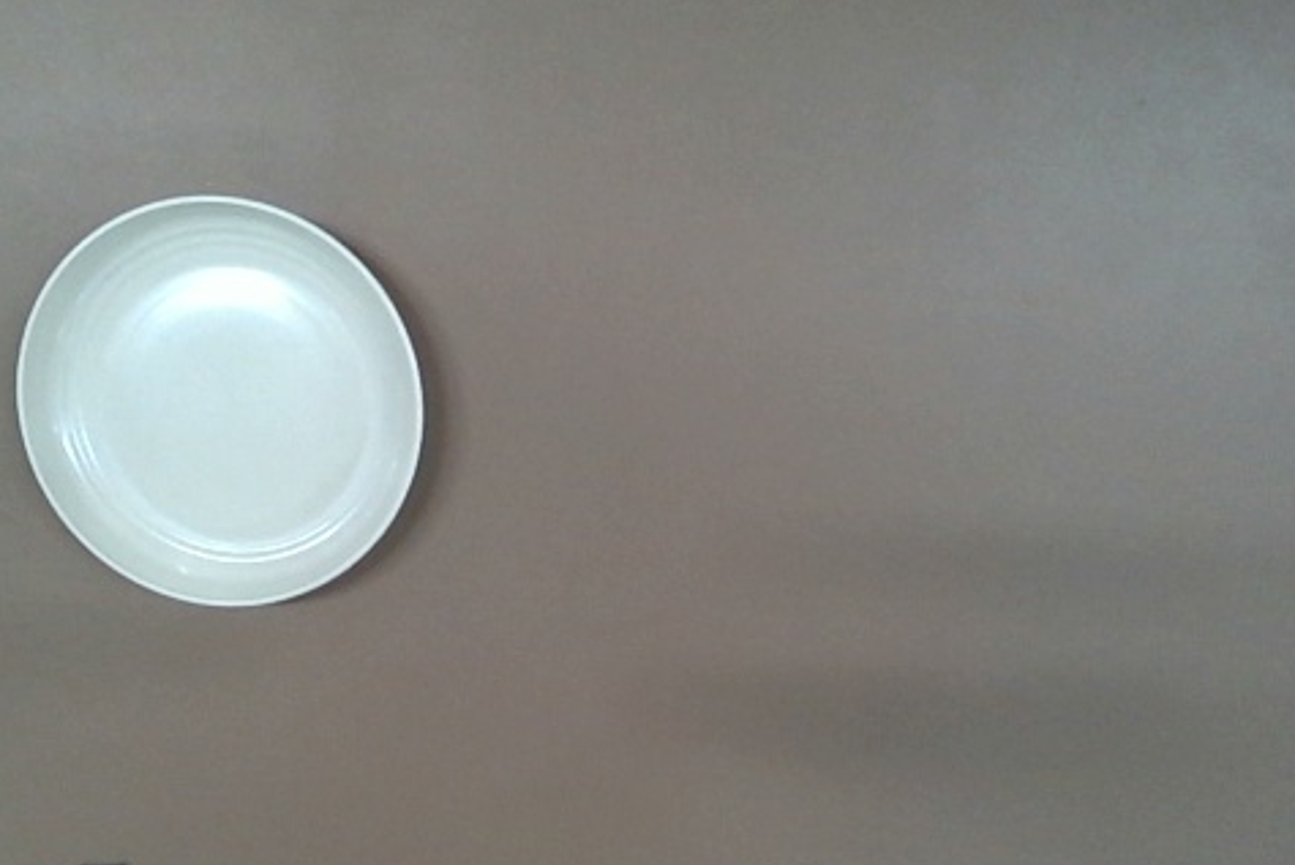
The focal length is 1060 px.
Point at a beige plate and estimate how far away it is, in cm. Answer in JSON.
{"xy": [219, 402], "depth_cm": 52.7}
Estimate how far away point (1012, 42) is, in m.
0.482
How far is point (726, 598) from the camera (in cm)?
54.4
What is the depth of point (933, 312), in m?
0.509
